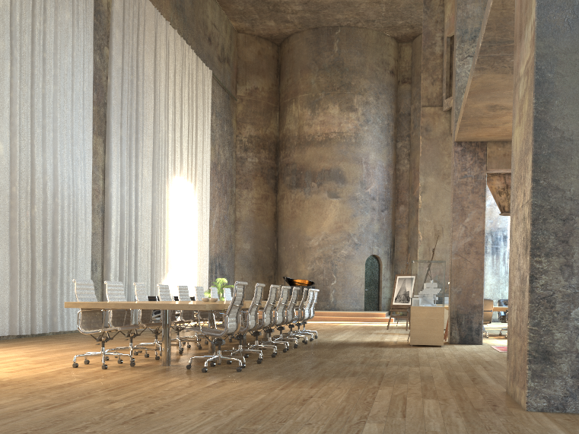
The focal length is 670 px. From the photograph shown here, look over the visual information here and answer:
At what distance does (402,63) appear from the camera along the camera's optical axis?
29002 mm

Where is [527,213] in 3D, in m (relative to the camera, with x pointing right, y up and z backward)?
(1.87, 0.03, -5.25)

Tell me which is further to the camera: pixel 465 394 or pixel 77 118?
pixel 77 118

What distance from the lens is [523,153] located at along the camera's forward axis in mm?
5604

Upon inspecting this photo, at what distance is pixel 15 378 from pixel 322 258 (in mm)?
20490

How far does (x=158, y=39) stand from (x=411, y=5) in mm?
10507

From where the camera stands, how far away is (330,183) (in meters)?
26.9

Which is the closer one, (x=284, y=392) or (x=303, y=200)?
(x=284, y=392)

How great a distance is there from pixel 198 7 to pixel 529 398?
21.0 m

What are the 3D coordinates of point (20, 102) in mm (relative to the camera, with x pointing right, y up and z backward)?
(-4865, 2021, -12743)

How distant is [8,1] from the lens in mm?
12554

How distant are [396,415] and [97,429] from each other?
2.08 meters

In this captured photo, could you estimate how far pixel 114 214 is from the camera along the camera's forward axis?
16.3 meters

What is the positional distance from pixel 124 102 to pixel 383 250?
1347cm

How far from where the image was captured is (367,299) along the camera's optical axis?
26841mm

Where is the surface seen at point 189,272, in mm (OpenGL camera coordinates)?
(-3200, -1778, -21440)

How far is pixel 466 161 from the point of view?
1284 centimetres

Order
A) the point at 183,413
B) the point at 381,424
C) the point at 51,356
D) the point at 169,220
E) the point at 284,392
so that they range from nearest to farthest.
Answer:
1. the point at 381,424
2. the point at 183,413
3. the point at 284,392
4. the point at 51,356
5. the point at 169,220

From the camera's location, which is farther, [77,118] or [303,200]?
[303,200]

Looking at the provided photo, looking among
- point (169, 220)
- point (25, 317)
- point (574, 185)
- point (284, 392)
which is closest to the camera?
point (574, 185)

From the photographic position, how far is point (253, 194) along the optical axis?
92.4 feet

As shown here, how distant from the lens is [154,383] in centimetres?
632

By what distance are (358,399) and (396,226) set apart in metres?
23.1
